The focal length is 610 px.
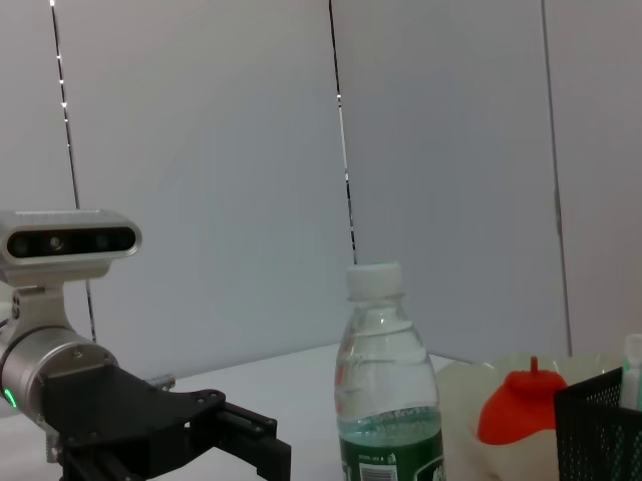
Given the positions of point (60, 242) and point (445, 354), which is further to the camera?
point (445, 354)

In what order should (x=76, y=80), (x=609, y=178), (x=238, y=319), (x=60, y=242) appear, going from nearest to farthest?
(x=60, y=242) → (x=609, y=178) → (x=76, y=80) → (x=238, y=319)

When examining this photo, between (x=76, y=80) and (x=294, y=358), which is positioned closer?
(x=76, y=80)

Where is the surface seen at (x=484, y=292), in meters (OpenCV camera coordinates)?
(0.191, 0.061, 0.743)

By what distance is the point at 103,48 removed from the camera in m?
0.800

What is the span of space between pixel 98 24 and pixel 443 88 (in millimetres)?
453

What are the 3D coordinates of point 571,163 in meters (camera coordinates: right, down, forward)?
(0.243, -0.079, 0.613)

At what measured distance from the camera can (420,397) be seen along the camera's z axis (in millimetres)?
337

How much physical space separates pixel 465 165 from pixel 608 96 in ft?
0.657

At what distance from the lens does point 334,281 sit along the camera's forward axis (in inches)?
37.96

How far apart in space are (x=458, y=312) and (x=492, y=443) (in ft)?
1.130

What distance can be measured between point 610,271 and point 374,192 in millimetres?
399

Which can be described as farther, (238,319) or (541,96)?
(238,319)

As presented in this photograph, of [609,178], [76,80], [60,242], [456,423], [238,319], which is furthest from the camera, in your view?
[238,319]

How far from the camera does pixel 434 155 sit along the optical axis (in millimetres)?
790

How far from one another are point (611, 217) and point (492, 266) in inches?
6.70

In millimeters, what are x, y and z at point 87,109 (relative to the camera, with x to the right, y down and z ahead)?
(-311, -172, 793)

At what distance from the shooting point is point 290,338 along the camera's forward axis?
0.931 m

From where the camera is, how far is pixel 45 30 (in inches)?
30.22

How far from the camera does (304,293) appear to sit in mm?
941

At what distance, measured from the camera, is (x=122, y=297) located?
0.821 meters

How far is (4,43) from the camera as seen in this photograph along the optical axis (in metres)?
0.747

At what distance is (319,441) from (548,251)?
311 millimetres
